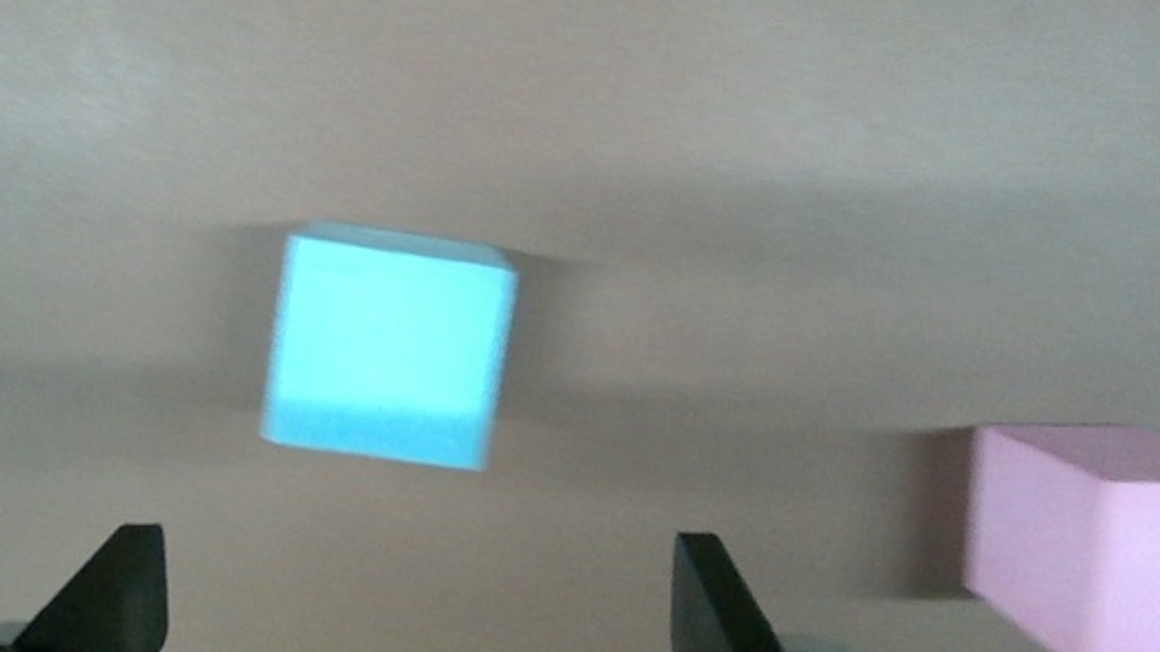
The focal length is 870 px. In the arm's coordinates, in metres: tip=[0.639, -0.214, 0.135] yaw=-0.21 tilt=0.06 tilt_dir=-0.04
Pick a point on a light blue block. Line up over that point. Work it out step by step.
Light blue block: at (390, 328)
Going straight down, the gripper lands at: (422, 449)
Gap right in the image ≈ -0.008 m
Gap up in the image ≈ 0.035 m
Image right, in the arm's axes = (cos(yaw), sin(yaw)) = (cos(-0.21), sin(-0.21)) = (0.978, -0.208)
Image up, in the arm's axes = (-sin(yaw), cos(yaw)) = (0.208, 0.978)
Move = gap right × image right + gap up × image up = -0.008 × (0.978, -0.208) + 0.035 × (0.208, 0.978) = (-0.001, 0.036) m
Target = tip + move = (0.639, -0.214) + (-0.001, 0.036) = (0.638, -0.178) m
Distance to move = √((-0.001)² + 0.036²) = 0.036 m
Lined up before moving (within 0.02 m)? 0.036 ≥ 0.02, so no
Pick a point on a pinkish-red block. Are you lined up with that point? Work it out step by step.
Pinkish-red block: at (1074, 519)
Going straight down, the gripper lands at: (422, 449)
Gap right in the image ≈ 0.203 m
Gap up in the image ≈ -0.035 m
Image right, in the arm's axes = (cos(yaw), sin(yaw)) = (cos(-0.21), sin(-0.21)) = (0.978, -0.208)
Image up, in the arm's axes = (-sin(yaw), cos(yaw)) = (0.208, 0.978)
Move = gap right × image right + gap up × image up = 0.203 × (0.978, -0.208) + (-0.035) × (0.208, 0.978) = (0.191, -0.076) m
Target = tip + move = (0.639, -0.214) + (0.191, -0.076) = (0.830, -0.290) m
Distance to move = √(0.191² + (-0.076)²) = 0.206 m
Lined up (within 0.02 m)? 0.206 ≥ 0.02, so no
